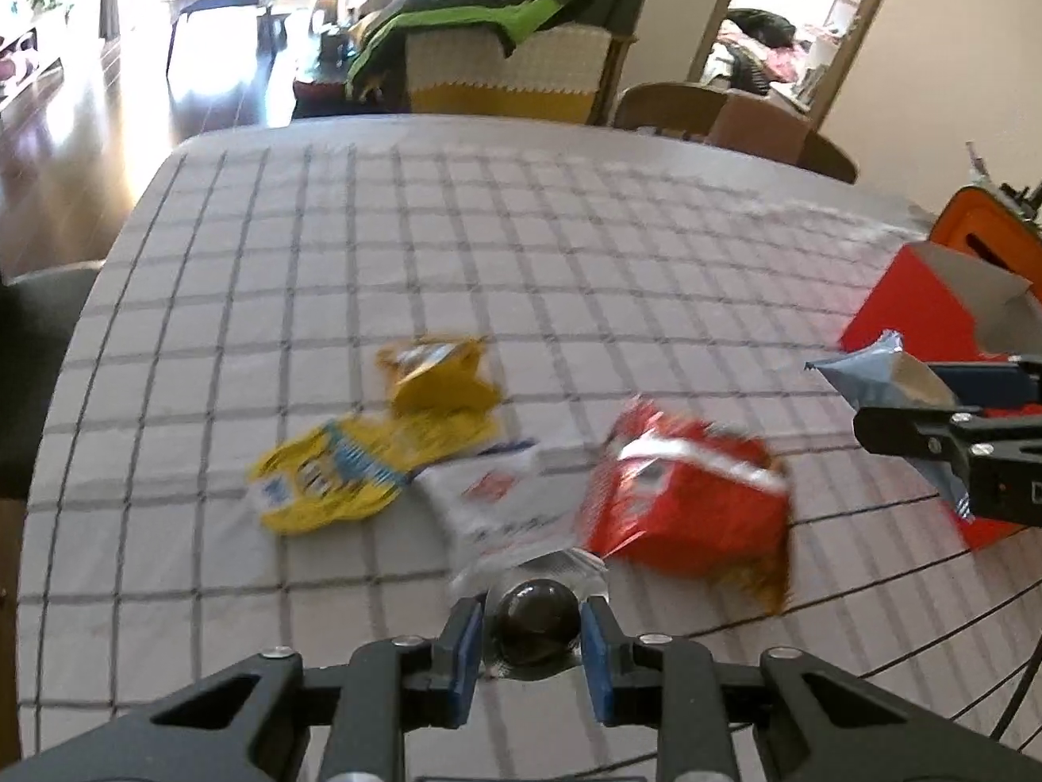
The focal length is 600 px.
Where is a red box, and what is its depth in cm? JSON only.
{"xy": [953, 306], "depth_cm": 32.9}
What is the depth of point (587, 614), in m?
0.13
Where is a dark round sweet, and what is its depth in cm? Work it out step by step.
Position in the image: (538, 617)
Opposite edges: (521, 584), (551, 659)
Apparent size = sqrt((551 - 521)^2 + (659 - 584)^2) = 81 px
True size ≈ 2.1 cm
Depth = focal length * true size / apparent size = 600 * 2.1 / 81 = 15.6 cm
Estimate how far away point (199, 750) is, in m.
0.06
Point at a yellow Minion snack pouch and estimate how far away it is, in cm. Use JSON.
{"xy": [432, 373], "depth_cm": 28.0}
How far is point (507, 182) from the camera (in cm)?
46.5
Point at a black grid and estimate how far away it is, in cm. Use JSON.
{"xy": [251, 287], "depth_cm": 32.9}
